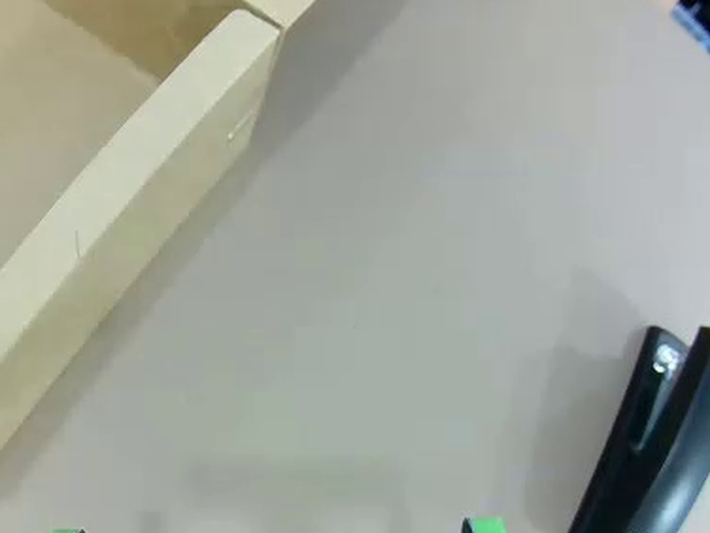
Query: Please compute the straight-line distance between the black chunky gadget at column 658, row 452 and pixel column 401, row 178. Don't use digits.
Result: sixteen centimetres
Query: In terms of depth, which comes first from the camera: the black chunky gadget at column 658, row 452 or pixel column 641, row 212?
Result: the black chunky gadget at column 658, row 452
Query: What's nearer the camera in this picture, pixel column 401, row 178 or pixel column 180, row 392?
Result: pixel column 180, row 392
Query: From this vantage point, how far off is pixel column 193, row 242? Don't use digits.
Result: twenty-seven centimetres
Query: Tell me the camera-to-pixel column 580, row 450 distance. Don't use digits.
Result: twenty-nine centimetres
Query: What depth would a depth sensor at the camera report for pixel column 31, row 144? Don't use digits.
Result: twenty-six centimetres
